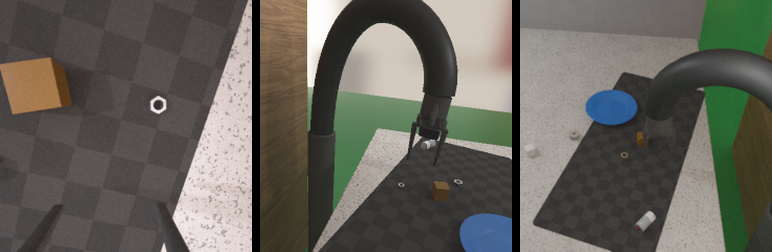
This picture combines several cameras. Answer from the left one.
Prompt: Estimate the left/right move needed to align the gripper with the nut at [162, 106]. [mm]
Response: Right by 42mm

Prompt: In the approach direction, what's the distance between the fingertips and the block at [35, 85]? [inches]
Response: About 0.3in

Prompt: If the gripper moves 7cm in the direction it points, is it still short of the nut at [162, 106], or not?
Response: No

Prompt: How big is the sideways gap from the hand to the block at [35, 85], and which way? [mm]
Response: Left by 45mm

